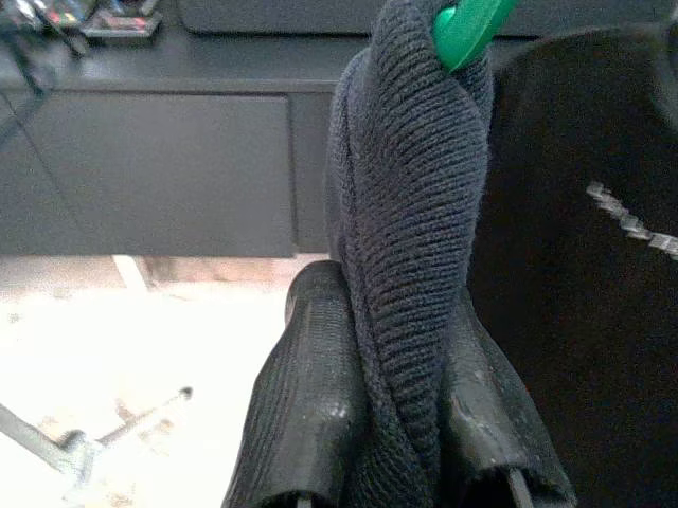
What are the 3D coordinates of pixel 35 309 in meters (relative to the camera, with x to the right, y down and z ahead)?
(-0.693, 0.131, 0.950)

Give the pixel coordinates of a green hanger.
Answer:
(466,26)

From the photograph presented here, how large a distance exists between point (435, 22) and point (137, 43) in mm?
706

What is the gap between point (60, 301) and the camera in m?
0.968

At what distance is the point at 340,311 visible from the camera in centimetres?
6.8

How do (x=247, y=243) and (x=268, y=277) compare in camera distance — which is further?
(x=268, y=277)

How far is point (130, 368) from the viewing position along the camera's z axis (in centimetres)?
86.5

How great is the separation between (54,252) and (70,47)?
37.0 centimetres

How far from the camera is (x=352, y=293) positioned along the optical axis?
2.65 inches

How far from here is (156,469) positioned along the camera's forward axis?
2.413ft

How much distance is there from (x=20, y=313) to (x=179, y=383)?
1.387 feet

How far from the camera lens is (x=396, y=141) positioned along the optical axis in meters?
0.061

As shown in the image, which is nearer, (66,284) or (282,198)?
(282,198)

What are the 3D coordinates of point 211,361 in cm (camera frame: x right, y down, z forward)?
(-27.5, 22.8, 88.4)

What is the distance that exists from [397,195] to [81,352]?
101.8 centimetres

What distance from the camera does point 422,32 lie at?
0.196 ft

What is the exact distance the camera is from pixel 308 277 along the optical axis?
0.262 ft

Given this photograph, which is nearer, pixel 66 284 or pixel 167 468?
pixel 167 468
